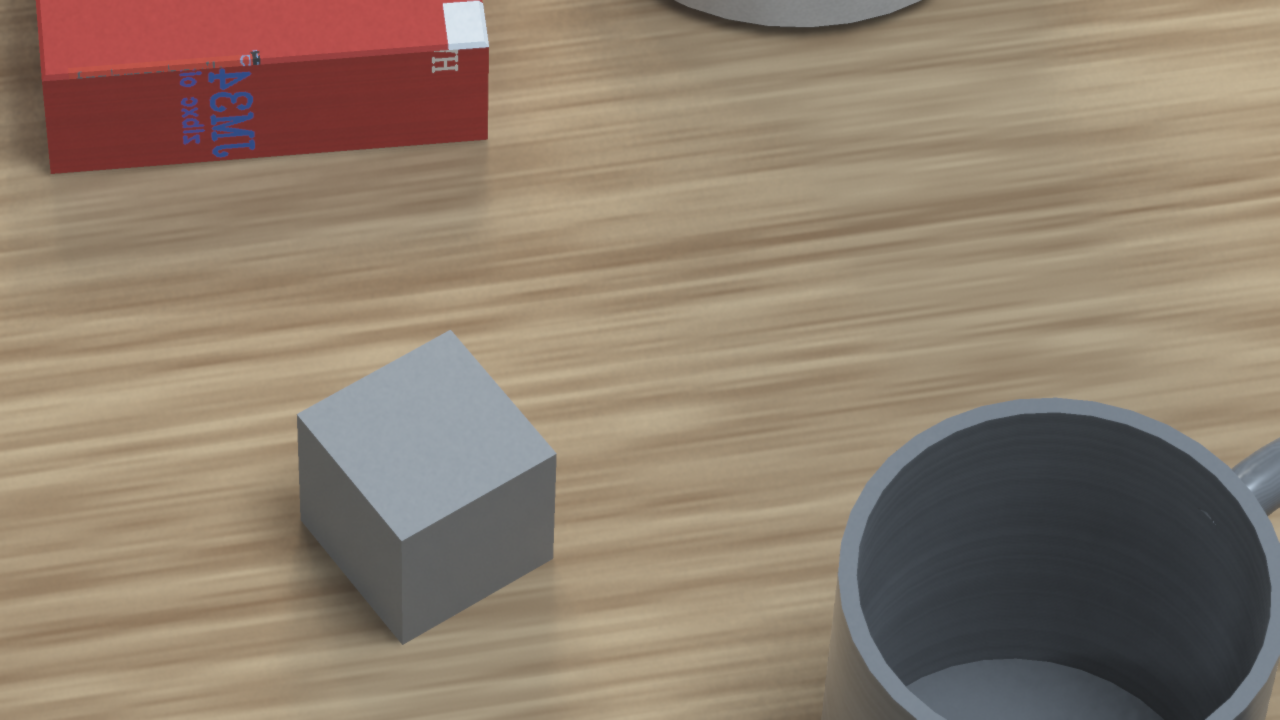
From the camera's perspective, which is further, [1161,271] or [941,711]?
[1161,271]

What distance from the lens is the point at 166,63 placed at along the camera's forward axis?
0.97 meters

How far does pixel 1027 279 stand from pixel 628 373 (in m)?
0.08

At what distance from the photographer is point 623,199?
3.242 feet

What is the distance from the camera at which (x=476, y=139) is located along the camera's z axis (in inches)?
39.14

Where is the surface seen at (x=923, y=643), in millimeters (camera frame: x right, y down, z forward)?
(49, 49, 912)

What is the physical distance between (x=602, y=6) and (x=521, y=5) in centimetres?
1.6

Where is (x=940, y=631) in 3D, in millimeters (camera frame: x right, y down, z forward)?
(52, 47, 912)

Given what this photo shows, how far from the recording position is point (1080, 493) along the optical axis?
88.3 centimetres

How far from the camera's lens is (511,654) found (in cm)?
92.7

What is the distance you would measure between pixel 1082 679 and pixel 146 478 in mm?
172

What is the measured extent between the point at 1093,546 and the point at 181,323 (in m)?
0.18

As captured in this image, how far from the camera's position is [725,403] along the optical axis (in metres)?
0.96

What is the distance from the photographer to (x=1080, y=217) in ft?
3.25

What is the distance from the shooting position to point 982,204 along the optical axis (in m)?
0.99

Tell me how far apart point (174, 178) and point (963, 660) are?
181 millimetres

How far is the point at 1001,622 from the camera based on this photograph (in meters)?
0.92

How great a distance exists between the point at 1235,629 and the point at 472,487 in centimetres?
13.5

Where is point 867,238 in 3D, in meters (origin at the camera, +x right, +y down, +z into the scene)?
(0.043, -0.023, 0.984)
